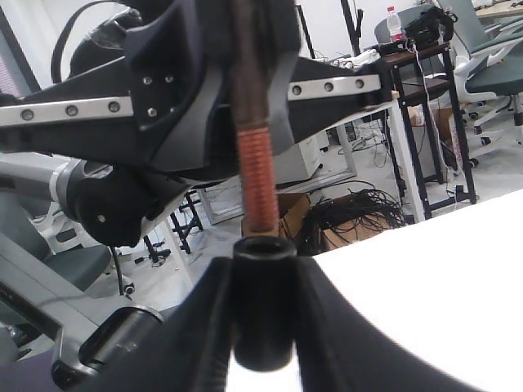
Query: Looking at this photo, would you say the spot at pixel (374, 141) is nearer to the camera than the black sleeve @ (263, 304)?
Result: no
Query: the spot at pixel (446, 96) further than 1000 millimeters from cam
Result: yes
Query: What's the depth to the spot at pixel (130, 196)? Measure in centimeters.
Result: 26.2
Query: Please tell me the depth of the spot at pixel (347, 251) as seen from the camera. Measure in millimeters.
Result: 699
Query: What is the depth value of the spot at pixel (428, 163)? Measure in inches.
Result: 93.9
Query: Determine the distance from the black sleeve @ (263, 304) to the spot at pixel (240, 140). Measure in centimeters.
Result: 4.4
